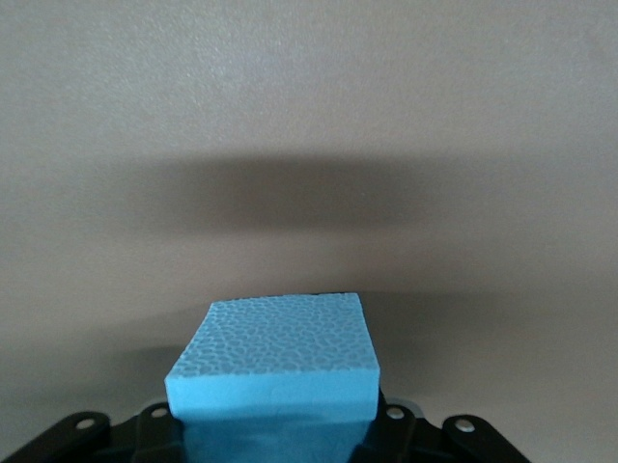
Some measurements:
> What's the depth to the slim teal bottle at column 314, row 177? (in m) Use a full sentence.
I can't see the slim teal bottle here.
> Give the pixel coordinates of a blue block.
column 275, row 362
